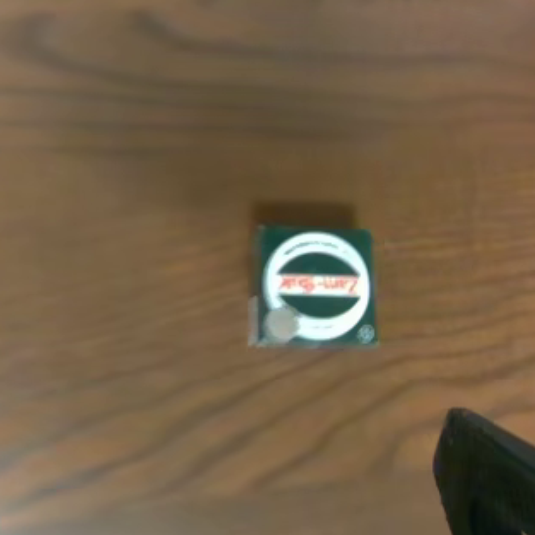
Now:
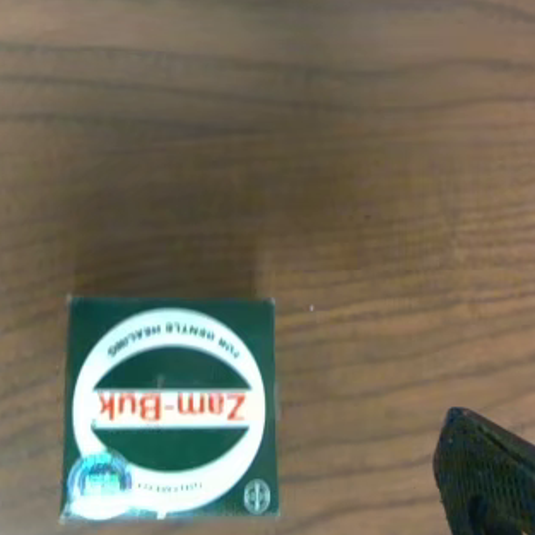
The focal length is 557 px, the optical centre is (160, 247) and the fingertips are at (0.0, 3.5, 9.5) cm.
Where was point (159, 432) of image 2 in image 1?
[312, 297]
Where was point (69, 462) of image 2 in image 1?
[264, 312]
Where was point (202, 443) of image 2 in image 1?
[335, 304]
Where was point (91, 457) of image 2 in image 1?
[276, 309]
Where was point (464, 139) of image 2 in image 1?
[475, 143]
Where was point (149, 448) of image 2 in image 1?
[307, 305]
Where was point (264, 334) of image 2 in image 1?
[367, 248]
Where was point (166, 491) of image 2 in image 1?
[316, 328]
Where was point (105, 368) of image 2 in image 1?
[282, 262]
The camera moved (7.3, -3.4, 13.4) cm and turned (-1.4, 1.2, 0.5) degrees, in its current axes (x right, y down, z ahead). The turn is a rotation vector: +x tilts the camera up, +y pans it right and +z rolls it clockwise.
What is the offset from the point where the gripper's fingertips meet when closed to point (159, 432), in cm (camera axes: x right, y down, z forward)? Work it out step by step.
Match in image 1: (312, 297)
Lens distortion: small
Without the rotation = (312, 297) rotated by (1.4, -1.2, -0.5) degrees = (300, 282)
Shift in y = 282 − 432 = -150 px
Pixels from centre = 282 − 247 = 35 px
Depth = (focal length × move down − pixels from centre × move ahead) ÷ shift = (557 × (-3.4) − 35 × 13.4) ÷ (-150) = (-1893.8 − 469) ÷ (-150) = -2362.8 ÷ (-150) = 15.8 cm
Right of the camera = (x − centre x) × depth ÷ focal length = (159 − 160) × 15.8 ÷ 557 = 0.0 cm
Down from the camera = (y − centre y) × depth ÷ focal length = (432 − 247) × 15.8 ÷ 557 = 5.2 cm
Offset = (right, down, depth) − fingertips = (0.0, 5.2, 15.8) − (0.0, 3.5, 9.5) = (0.0, 1.7, 6.3) cm
Between the fingers? no
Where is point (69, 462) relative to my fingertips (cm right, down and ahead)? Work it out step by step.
Match in image 1: (264, 312)
Lens distortion: small
Without the rotation = (264, 312) rotated by (1.4, -1.2, -0.5) degrees = (252, 297)
Shift in x = 252 − 69 = 183 px
Pixels from centre = 252 − 160 = 92 px
Depth = (focal length × move right − pixels from centre × move ahead) ÷ shift = (557 × 7.3 − 92 × 13.4) ÷ 183 = (4066.1 − 1232.8) ÷ 183 = 2833.3 ÷ 183 = 15.5 cm
Right of the camera = (x − centre x) × depth ÷ focal length = (69 − 160) × 15.5 ÷ 557 = -2.5 cm
Down from the camera = (y − centre y) × depth ÷ focal length = (462 − 247) × 15.5 ÷ 557 = 6.0 cm
Offset = (right, down, depth) − fingertips = (-2.5, 6.0, 15.5) − (0.0, 3.5, 9.5) = (-2.5, 2.5, 6.0) cm
Between the fingers? no
